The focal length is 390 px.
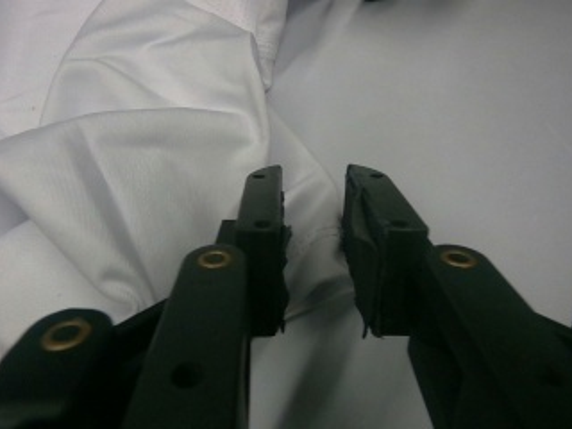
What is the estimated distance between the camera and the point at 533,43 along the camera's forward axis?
5.45 inches

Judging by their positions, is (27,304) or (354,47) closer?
(27,304)

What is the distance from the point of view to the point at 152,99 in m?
0.12

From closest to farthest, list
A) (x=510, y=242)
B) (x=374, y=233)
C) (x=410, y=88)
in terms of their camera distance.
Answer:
(x=374, y=233), (x=510, y=242), (x=410, y=88)

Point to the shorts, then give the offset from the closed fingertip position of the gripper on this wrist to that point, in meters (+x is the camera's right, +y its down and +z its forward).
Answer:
[129,179], offset (-0.046, -0.005, -0.005)

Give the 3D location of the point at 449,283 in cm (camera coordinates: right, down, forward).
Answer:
(2.8, 1.2, 6.6)

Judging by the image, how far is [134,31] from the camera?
0.454ft

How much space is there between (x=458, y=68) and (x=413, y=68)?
1.5cm

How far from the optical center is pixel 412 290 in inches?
2.94

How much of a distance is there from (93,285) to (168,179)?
0.03m

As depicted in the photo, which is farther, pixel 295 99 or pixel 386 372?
pixel 295 99

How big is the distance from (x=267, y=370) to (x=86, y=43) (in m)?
0.13

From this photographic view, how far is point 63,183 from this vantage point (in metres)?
0.10

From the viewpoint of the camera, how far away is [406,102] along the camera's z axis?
13.0 cm

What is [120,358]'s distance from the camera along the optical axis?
2.42 inches

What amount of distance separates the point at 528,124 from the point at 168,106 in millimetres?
114

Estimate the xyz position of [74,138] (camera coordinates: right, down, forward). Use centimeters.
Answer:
(-5.8, -2.1, 10.7)

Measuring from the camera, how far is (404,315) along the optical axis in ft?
0.25
